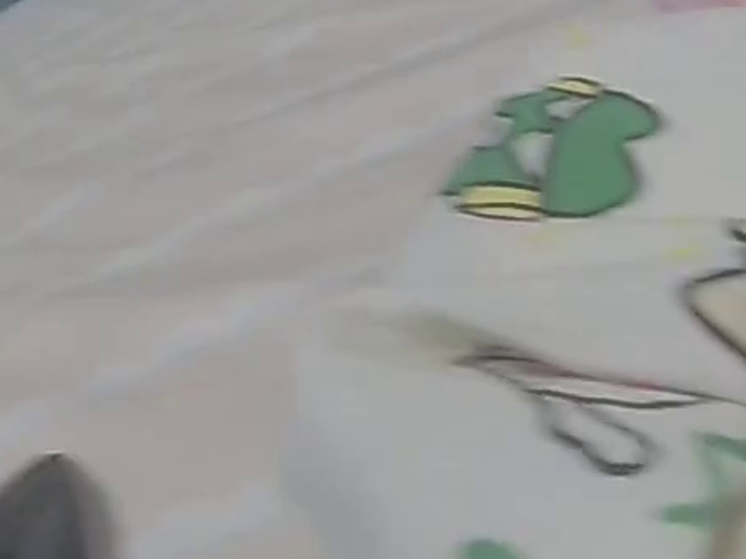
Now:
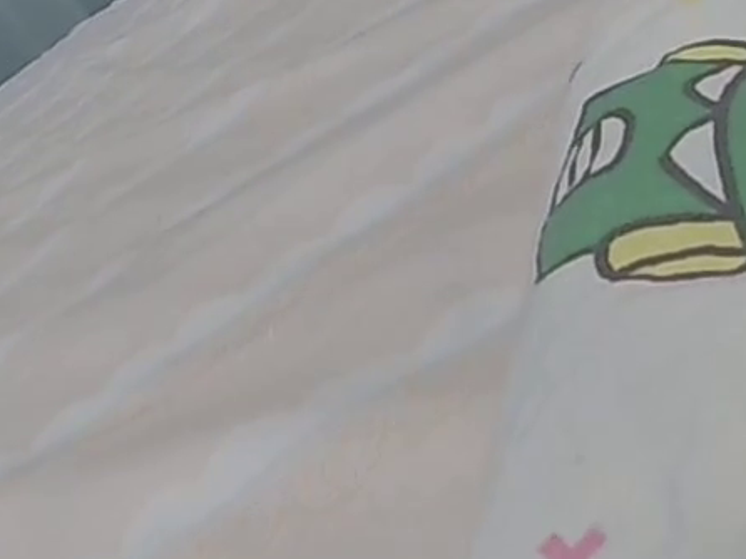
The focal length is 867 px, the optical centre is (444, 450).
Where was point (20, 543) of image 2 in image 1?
[69, 342]
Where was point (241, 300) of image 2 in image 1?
[274, 193]
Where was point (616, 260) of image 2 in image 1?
[466, 201]
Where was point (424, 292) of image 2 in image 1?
[405, 212]
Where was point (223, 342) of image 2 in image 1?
[253, 221]
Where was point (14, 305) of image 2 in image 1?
[92, 162]
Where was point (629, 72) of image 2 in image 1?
[525, 89]
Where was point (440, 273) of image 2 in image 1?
[420, 201]
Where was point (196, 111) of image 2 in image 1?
[275, 28]
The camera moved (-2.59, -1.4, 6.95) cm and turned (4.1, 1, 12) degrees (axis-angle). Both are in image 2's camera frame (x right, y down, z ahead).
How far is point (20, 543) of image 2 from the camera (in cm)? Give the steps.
Match in image 1: (69, 342)
Lens distortion: too large to triangulate
Depth by eye ≈ 22.3 cm
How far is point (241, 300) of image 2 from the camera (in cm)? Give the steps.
Match in image 1: (274, 193)
Lens distortion: too large to triangulate
Depth by eye ≈ 24.6 cm
